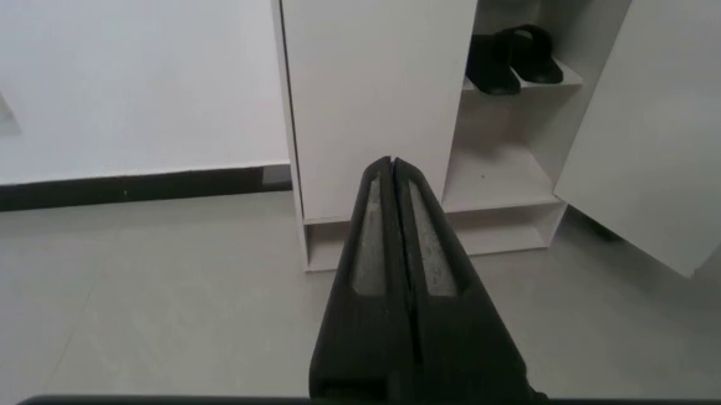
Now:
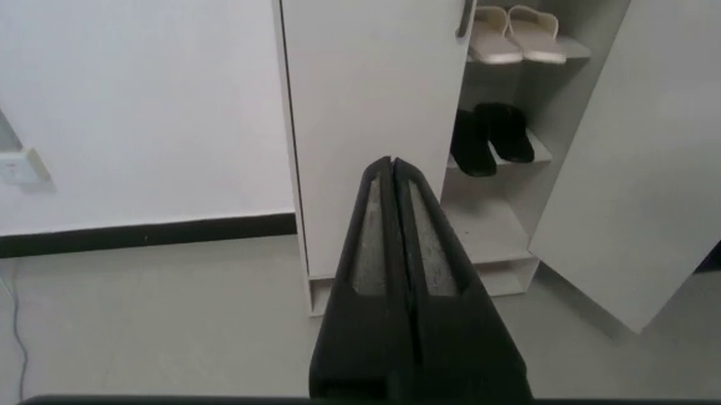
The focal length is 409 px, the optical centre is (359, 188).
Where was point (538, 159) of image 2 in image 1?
[568, 82]
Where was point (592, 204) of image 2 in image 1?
[634, 124]
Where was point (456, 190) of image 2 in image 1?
[469, 135]
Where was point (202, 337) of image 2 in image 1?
[184, 294]
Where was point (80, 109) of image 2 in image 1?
[42, 31]
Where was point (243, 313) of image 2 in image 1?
[231, 269]
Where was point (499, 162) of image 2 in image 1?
[522, 84]
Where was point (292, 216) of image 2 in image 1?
[287, 168]
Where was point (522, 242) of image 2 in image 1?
[546, 186]
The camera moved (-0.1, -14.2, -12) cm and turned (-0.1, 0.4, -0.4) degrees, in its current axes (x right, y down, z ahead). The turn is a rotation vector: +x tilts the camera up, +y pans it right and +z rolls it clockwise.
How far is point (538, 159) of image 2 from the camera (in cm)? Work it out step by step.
In image 1: (568, 82)
Lens distortion: small
Without the rotation = (568, 82) rotated by (0.1, -0.4, 0.4) degrees = (565, 83)
Disparity in y = 83 − 159 = -76 px
Pixels from centre = 83 − 188 = -105 px
Depth = (focal length × move down − pixels from centre × move ahead) ÷ disparity = (409 × (-14.2) − (-105) × (-12)) ÷ (-76) = (-5807.8 − 1260) ÷ (-76) = -7067.8 ÷ (-76) = 93.0 cm
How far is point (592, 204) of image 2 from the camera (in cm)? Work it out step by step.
In image 1: (634, 124)
Lens distortion: small
Without the rotation = (634, 124) rotated by (0.1, -0.4, 0.4) degrees = (630, 125)
Disparity in y = 125 − 204 = -79 px
Pixels from centre = 125 − 188 = -63 px
Depth = (focal length × move down − pixels from centre × move ahead) ÷ disparity = (409 × (-14.2) − (-63) × (-12)) ÷ (-79) = (-5807.8 − 756) ÷ (-79) = -6563.8 ÷ (-79) = 83.1 cm
